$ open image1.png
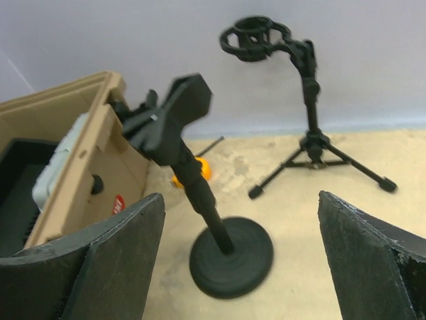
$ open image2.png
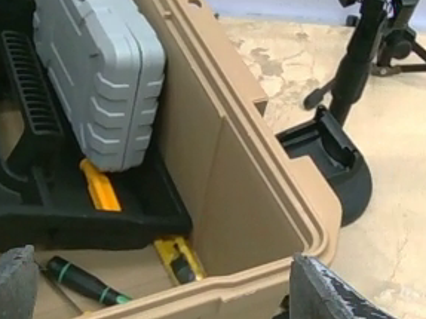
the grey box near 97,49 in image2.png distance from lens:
447 millimeters
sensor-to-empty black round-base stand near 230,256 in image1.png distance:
353 millimeters
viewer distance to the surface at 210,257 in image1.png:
361 millimeters
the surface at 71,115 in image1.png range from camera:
512 millimeters
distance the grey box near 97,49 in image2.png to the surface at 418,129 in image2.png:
360 millimeters
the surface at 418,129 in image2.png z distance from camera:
656 millimeters
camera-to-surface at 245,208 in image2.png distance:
400 millimeters
